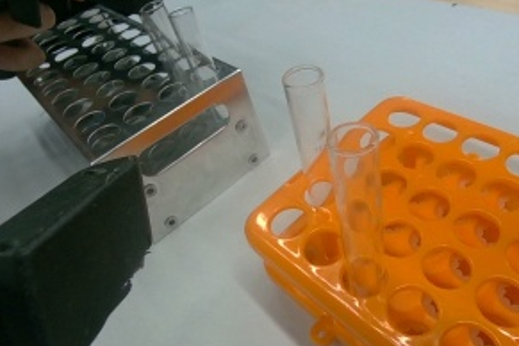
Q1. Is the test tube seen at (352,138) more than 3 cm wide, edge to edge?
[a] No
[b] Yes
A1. a

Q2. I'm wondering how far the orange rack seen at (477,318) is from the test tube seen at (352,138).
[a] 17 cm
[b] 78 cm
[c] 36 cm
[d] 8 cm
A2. d

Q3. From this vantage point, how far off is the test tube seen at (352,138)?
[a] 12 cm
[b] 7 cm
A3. a

